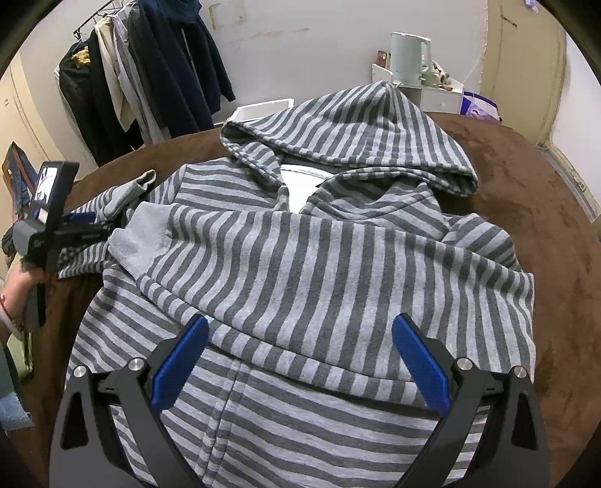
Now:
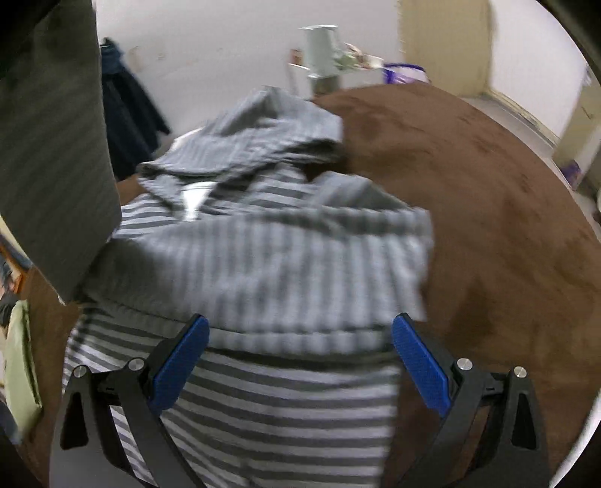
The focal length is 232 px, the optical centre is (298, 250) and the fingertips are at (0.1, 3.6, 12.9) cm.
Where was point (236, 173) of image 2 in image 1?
[363, 173]
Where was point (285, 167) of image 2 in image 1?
[426, 189]
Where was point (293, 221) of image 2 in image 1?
[437, 256]
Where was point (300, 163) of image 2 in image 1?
[435, 187]
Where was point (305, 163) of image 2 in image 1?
[438, 189]
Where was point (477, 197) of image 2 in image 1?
[560, 270]
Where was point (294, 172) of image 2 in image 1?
[433, 197]
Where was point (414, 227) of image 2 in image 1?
[527, 292]
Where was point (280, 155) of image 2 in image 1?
[415, 170]
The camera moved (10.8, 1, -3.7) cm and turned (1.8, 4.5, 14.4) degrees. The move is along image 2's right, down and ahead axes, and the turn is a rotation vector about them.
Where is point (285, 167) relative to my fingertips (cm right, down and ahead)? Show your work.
Match in image 1: (426, 189)
Lens distortion: too large to triangulate
Depth ≈ 25.4 cm
Right of the camera ≈ -1.5 cm
Down from the camera ≈ -9.5 cm
Offset = (right, down, depth) - fingertips = (-1.5, -9.5, 25.4) - (0.1, 3.6, 12.9) = (-1.6, -13.1, 12.5) cm
Between the fingers? no
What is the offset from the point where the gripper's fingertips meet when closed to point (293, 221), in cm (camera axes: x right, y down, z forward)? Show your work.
Match in image 1: (437, 256)
Lens distortion: too large to triangulate
Depth ≈ 21.8 cm
Right of the camera = (x - centre x) · depth / focal length = (293 - 298) · 21.8 / 232 = -0.5 cm
Down from the camera = (y - centre y) · depth / focal length = (221 - 250) · 21.8 / 232 = -2.7 cm
Offset = (right, down, depth) - fingertips = (-0.5, -2.7, 21.8) - (0.1, 3.6, 12.9) = (-0.6, -6.3, 8.9) cm
Between the fingers? no
